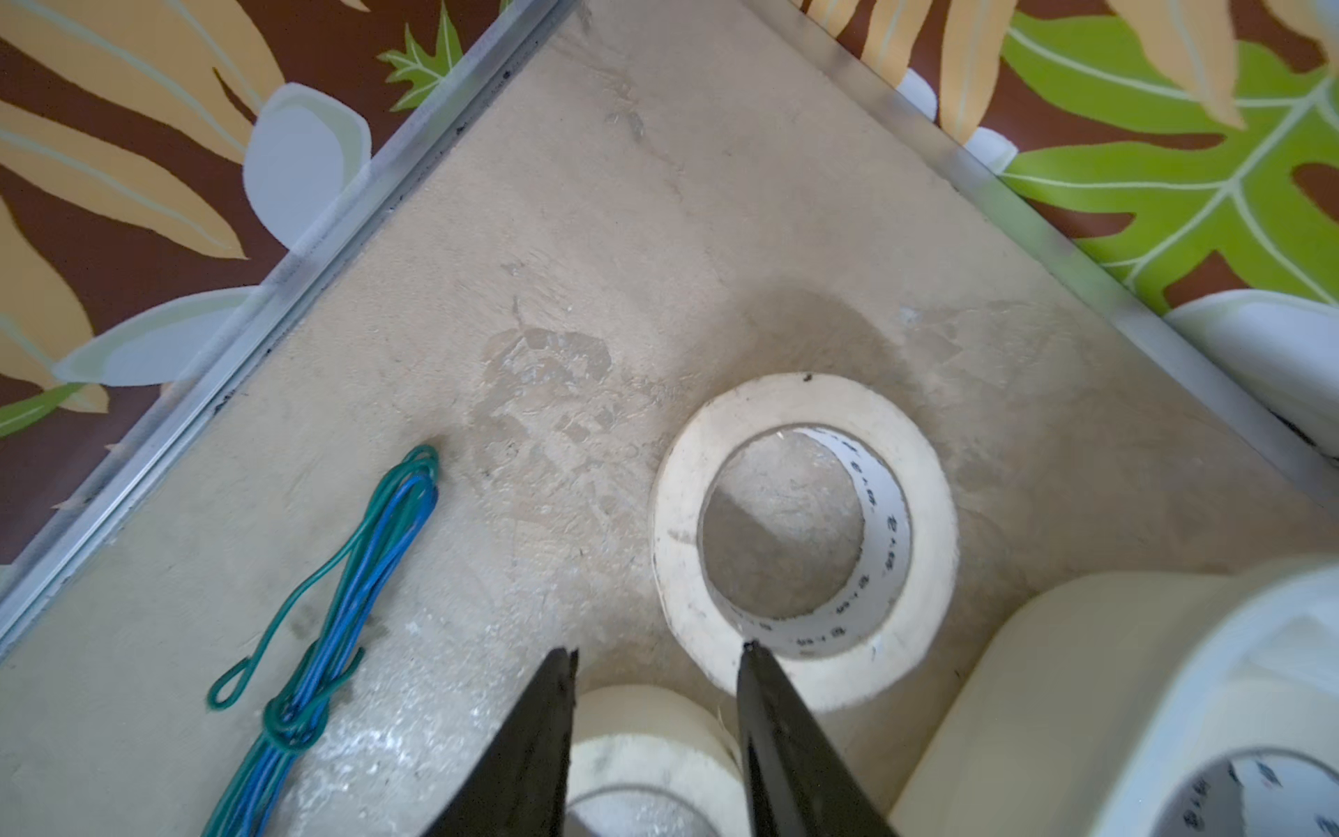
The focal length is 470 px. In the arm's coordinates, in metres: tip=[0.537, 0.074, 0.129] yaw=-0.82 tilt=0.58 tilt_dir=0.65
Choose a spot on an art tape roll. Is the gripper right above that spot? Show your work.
Art tape roll: at (844, 649)
Where the gripper would land: (651, 584)
Gap right in the image ≈ 0.069 m
Gap up in the image ≈ -0.023 m
Image right, in the arm's axes = (cos(yaw), sin(yaw)) = (cos(-0.82), sin(-0.82)) = (0.682, -0.731)
Image up, in the arm's axes = (-sin(yaw), cos(yaw)) = (0.731, 0.682)
Move = gap right * image right + gap up * image up = 0.069 * (0.682, -0.731) + (-0.023) * (0.731, 0.682) = (0.030, -0.066) m
Target = tip + move = (0.537, 0.074) + (0.030, -0.066) = (0.567, 0.008) m
Length of the move = sqrt(0.030^2 + (-0.066)^2) = 0.072 m
Lined up (within 0.02 m)? 0.072 >= 0.02, so no
